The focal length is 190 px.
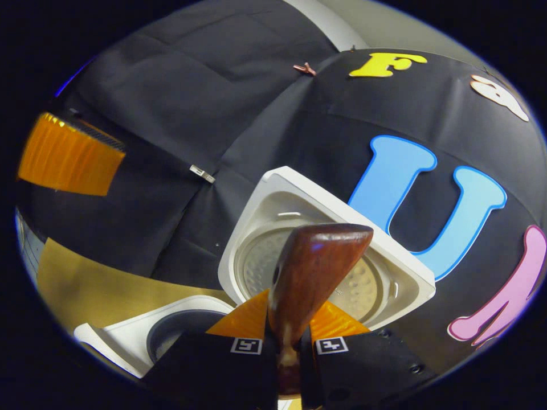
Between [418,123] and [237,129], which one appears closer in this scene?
[418,123]

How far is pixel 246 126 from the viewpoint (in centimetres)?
63.1

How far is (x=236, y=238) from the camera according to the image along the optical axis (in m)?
0.203

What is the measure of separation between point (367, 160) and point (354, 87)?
27.9 cm

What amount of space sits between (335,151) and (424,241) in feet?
1.027

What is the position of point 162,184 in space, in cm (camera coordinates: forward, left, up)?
(50.2, 35.2, 7.5)

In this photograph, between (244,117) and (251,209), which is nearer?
(251,209)

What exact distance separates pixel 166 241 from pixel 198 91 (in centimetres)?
61.7

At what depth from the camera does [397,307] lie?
0.126m

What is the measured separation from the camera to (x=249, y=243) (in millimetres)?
201

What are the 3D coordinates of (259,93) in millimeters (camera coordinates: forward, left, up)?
(545, 55, 459)

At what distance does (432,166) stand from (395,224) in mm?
150

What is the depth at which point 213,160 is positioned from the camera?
0.617m

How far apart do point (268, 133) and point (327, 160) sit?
0.303 meters

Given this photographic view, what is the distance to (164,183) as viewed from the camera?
1.661ft

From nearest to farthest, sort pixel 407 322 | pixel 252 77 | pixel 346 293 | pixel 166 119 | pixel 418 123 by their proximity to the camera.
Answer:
pixel 346 293, pixel 407 322, pixel 418 123, pixel 166 119, pixel 252 77

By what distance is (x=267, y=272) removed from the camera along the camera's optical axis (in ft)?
0.649

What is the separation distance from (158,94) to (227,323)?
652 mm

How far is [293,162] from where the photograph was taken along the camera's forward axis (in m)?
0.540

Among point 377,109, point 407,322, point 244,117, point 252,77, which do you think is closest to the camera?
point 407,322

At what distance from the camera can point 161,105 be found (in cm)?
39.1

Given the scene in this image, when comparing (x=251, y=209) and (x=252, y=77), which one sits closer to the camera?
(x=251, y=209)

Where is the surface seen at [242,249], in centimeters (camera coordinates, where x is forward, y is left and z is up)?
(20.6, 3.7, -5.8)
